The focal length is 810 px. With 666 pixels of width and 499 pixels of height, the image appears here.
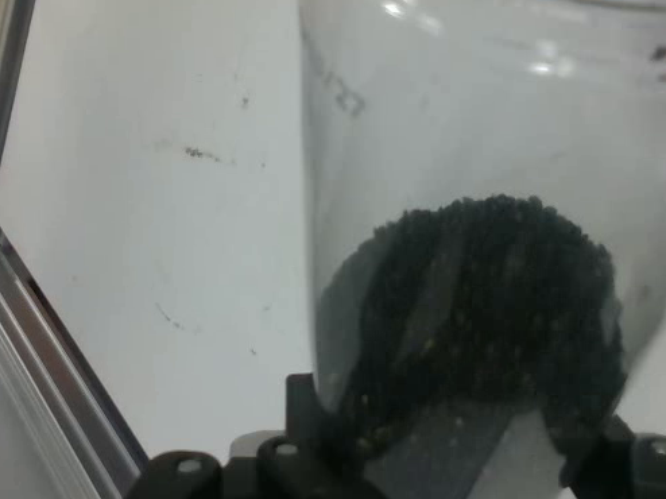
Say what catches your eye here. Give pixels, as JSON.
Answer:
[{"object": "cup", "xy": [502, 144]}]

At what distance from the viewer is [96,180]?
0.623 meters

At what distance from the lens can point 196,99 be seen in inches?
20.70

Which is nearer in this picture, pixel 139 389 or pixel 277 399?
pixel 277 399

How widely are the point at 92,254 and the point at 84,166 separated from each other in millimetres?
69

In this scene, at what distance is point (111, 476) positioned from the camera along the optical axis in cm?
73.2

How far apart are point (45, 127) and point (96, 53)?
0.101 meters

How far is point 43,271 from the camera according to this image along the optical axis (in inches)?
27.40

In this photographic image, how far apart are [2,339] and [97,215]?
0.300m

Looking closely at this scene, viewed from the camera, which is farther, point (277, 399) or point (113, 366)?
point (113, 366)

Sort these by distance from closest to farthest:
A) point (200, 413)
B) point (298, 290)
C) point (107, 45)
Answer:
point (298, 290), point (200, 413), point (107, 45)

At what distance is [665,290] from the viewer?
302mm

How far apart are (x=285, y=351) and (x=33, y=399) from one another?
437 mm

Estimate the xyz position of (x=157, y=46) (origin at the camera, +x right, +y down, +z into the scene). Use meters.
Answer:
(-0.120, -0.139, 0.556)

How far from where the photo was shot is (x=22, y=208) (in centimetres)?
71.9

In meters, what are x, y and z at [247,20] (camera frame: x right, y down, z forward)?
(-0.051, -0.136, 0.486)

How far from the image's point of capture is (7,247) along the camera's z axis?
0.955m

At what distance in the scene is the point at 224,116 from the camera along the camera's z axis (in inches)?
19.90
